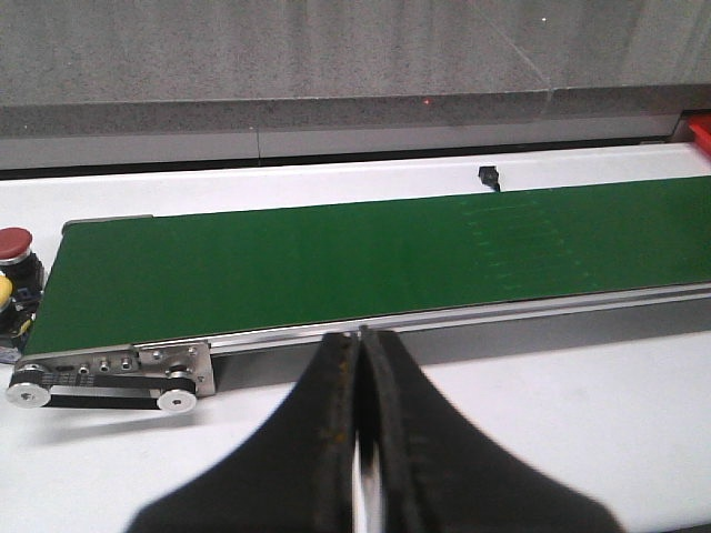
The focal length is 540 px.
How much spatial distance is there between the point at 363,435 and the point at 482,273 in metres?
0.367

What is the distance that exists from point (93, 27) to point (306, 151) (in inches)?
12.82

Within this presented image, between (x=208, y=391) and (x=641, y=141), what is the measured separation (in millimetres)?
684

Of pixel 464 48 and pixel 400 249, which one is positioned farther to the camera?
pixel 464 48

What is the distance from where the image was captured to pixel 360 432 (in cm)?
11.3

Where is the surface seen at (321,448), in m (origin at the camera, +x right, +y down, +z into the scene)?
(-0.005, 0.027, 0.073)

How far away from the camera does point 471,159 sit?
0.734 meters

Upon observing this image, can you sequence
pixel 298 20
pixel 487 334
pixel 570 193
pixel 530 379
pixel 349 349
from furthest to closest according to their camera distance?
pixel 298 20, pixel 570 193, pixel 487 334, pixel 530 379, pixel 349 349

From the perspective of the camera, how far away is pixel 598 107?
28.11 inches

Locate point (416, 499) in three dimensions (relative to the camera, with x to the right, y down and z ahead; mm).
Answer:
(7, 30, 64)

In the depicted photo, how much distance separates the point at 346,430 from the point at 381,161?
655 millimetres

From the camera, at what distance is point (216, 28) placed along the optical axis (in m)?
0.735

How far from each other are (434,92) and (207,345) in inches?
16.43

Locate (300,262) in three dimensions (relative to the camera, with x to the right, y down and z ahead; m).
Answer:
(-0.048, 0.018, 0.468)

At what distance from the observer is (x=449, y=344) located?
1.619 feet

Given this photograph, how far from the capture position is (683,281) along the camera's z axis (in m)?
0.462

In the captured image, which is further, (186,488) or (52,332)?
(52,332)

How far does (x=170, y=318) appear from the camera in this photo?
417 mm

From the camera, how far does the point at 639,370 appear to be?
47.9cm

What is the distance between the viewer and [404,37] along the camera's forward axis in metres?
0.789

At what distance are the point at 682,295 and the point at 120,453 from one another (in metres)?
0.470

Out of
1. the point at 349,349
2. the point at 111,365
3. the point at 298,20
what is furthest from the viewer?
the point at 298,20
